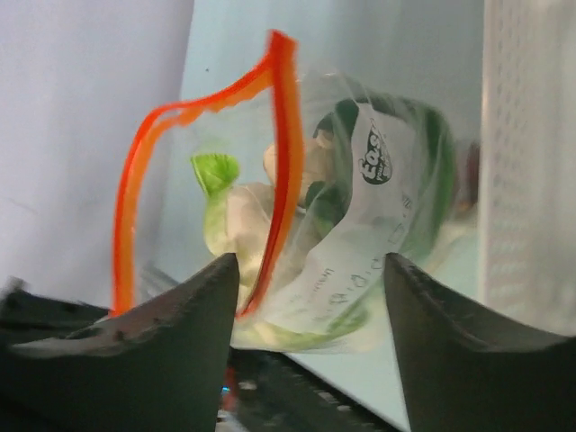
Which is closer to where the photo was taken from, the point at x=530, y=205 or the point at x=116, y=26?
The point at x=530, y=205
Now determine: the point at x=19, y=101 or the point at x=38, y=337, which is farther from the camera?
The point at x=19, y=101
What's the length of the vector from the point at x=13, y=104 to the point at x=406, y=392?
72.0 cm
How far off is the point at x=13, y=104 from whoever took this picture?
62.1 cm
Is the point at x=406, y=392 more distant from the camera than 20 cm?
No
For this image, determine the depth of the point at x=94, y=280.
75.1 cm
